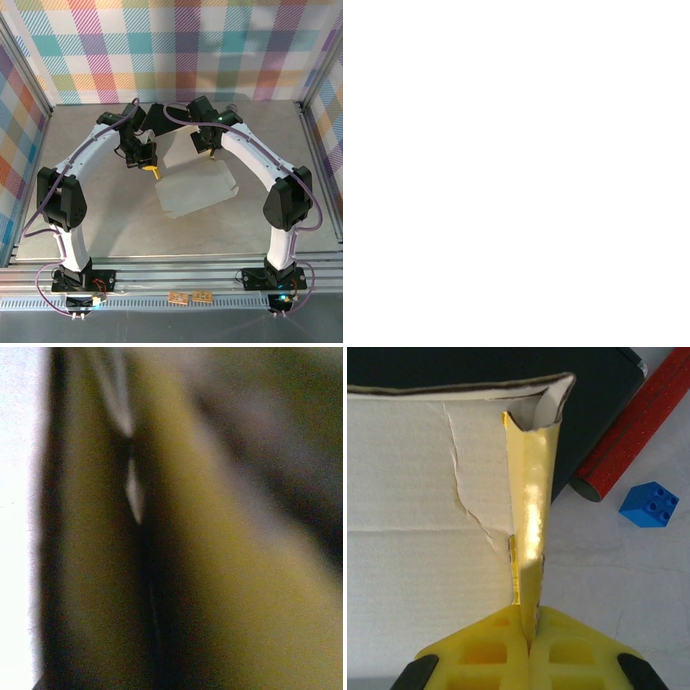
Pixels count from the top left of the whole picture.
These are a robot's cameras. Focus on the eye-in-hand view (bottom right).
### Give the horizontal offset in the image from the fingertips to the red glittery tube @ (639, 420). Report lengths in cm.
right by 10.7 centimeters

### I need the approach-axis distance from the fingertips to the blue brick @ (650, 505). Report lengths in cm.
around 17.3 centimeters

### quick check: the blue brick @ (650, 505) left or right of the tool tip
right

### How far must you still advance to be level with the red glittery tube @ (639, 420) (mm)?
around 212 millimeters

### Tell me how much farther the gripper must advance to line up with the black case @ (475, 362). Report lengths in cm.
around 17.0 centimeters

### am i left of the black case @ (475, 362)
no

